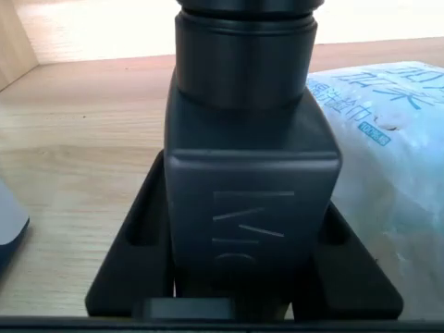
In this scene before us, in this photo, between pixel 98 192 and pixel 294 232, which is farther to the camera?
pixel 98 192

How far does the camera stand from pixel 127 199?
0.627 ft

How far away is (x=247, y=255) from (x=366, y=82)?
10.9 centimetres

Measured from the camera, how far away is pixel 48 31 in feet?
1.289

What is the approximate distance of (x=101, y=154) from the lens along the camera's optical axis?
0.770 feet

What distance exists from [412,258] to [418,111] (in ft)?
0.176

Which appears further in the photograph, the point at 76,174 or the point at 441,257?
the point at 76,174

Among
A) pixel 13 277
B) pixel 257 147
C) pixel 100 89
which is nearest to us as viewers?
pixel 257 147

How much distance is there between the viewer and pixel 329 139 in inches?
2.52

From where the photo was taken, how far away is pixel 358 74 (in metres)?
0.155

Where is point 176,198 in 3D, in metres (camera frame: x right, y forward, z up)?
(-0.010, 0.063, -0.007)

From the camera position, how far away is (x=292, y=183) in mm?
62

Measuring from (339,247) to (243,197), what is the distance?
35mm

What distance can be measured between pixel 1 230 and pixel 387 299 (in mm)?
173

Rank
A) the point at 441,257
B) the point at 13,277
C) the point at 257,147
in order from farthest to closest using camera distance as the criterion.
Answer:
the point at 13,277
the point at 441,257
the point at 257,147

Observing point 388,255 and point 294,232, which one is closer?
point 294,232

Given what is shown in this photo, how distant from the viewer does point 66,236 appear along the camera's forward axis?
0.561ft

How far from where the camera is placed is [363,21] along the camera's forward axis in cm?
35.7

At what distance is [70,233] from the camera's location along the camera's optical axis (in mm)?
172

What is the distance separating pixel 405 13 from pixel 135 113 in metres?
0.319

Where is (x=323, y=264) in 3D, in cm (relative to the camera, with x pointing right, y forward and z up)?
(2.5, 7.6, -2.4)

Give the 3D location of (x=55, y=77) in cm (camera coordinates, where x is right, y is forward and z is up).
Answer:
(-21.7, 37.6, 11.5)

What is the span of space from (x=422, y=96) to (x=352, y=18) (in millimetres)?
281
